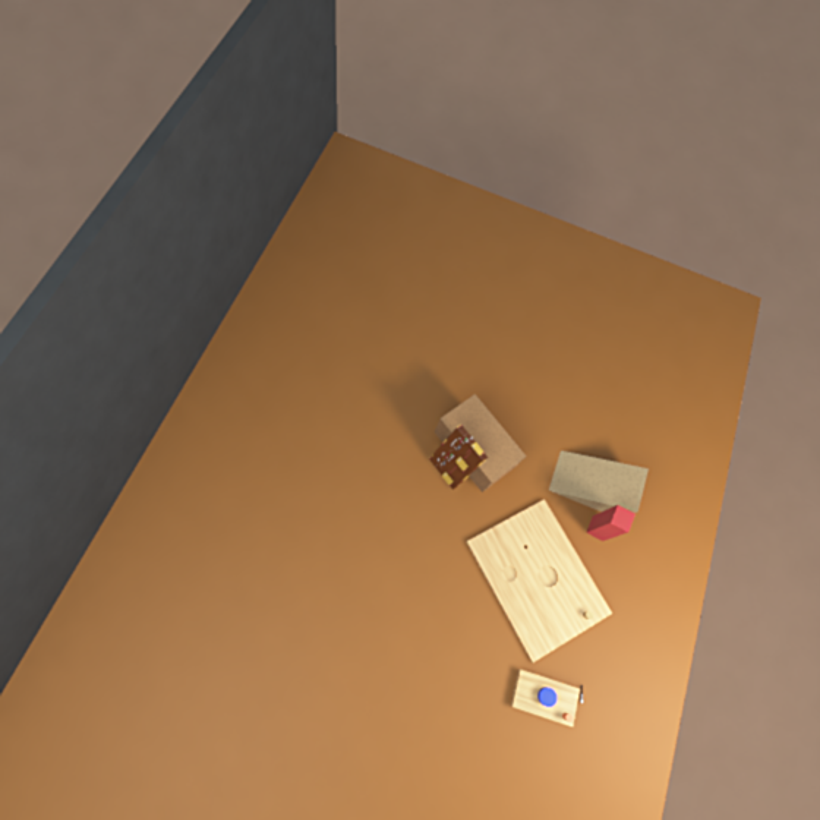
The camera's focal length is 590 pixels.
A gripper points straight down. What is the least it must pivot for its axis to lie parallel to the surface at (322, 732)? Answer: 90°
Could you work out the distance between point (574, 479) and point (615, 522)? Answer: 12.0 centimeters
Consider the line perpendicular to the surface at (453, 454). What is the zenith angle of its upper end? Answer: 69°
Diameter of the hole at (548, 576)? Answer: 3.3 centimeters
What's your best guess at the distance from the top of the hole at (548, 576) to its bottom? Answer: 0.6 centimeters
